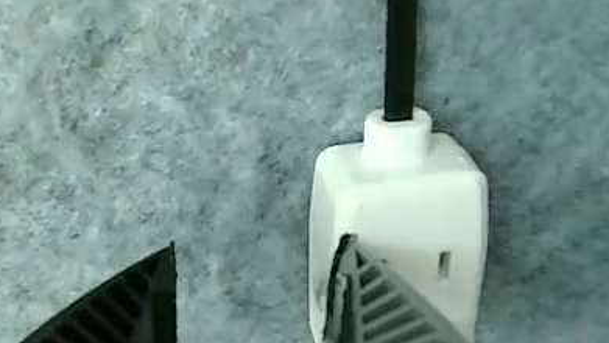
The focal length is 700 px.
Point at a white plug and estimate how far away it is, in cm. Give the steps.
Pixel: (405, 187)
Opposite edges: (309, 247), (486, 247)
Apparent size = 486 - 309 = 177 px
Real size: about 3.3 cm
Distance from the camera = focal length * real size / apparent size = 700 * 3.3 / 177 = 13.1 cm
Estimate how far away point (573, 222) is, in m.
0.146
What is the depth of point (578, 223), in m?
0.146
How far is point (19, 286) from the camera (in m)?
0.152
